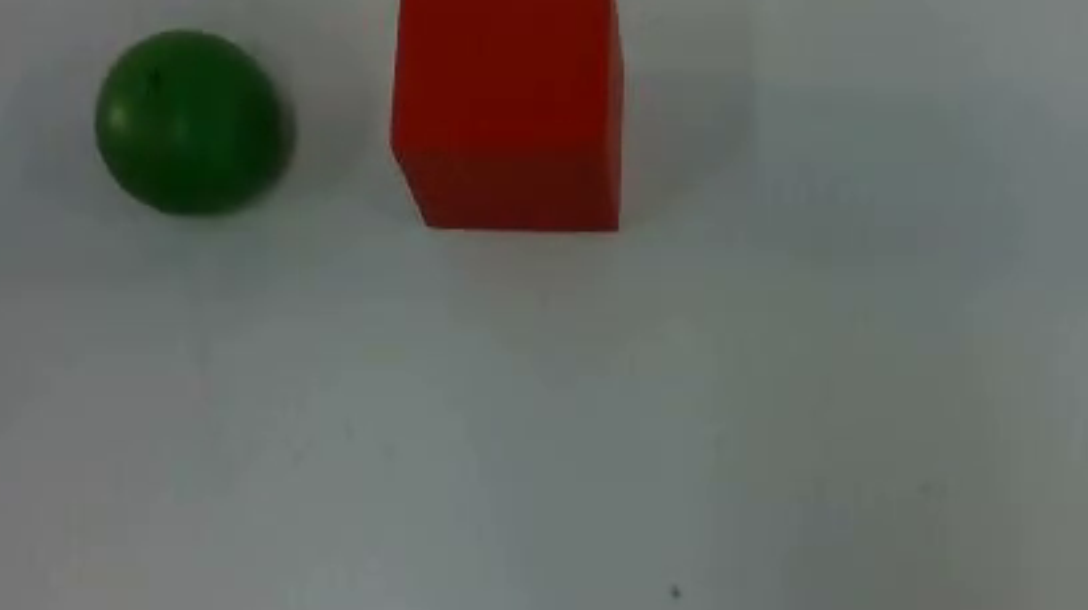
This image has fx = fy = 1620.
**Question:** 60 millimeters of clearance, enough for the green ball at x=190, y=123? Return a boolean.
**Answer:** True

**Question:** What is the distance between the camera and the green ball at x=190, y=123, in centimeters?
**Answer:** Approximately 37.7 centimeters.

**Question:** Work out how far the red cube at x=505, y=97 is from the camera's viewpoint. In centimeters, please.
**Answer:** Approximately 35.7 centimeters.

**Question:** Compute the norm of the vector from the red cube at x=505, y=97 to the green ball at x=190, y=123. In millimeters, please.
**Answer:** Approximately 77 millimeters.

